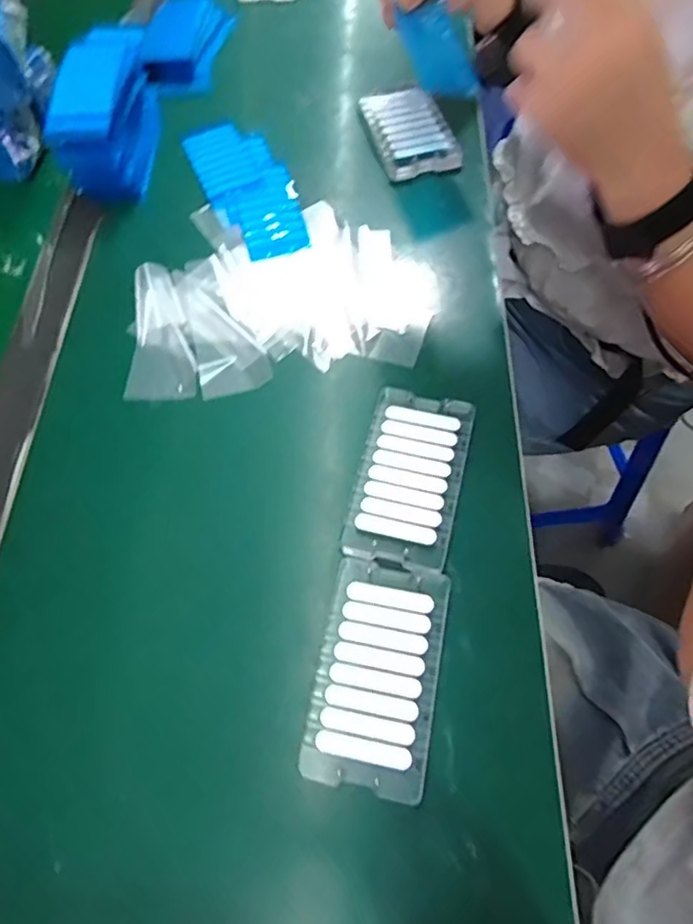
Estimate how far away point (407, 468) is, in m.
0.393
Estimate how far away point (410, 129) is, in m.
0.557
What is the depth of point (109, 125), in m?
0.513
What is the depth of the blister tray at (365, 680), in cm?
34.3
